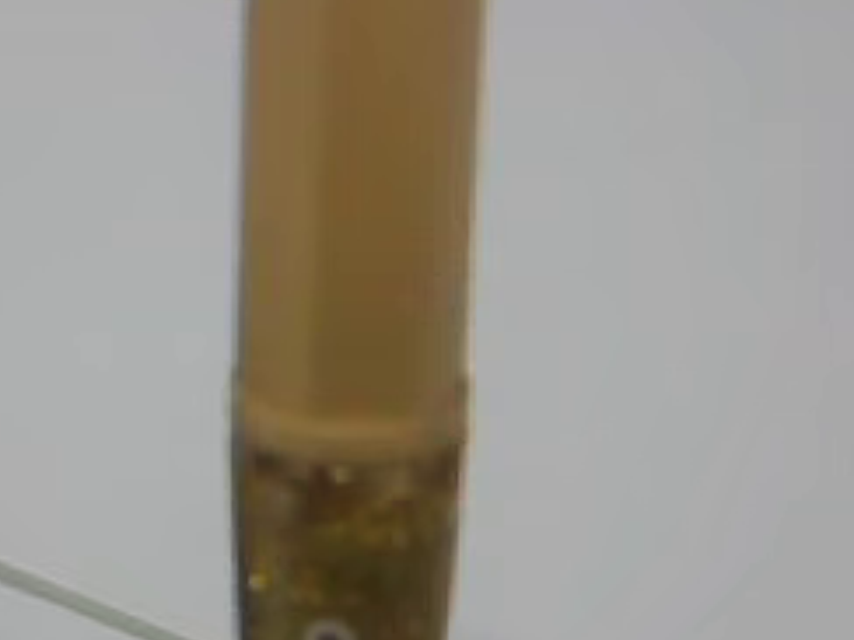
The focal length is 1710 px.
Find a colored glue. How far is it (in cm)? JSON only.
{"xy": [355, 361], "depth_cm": 9.4}
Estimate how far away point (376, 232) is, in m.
0.091
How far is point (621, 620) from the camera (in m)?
0.368
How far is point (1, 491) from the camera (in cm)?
39.3
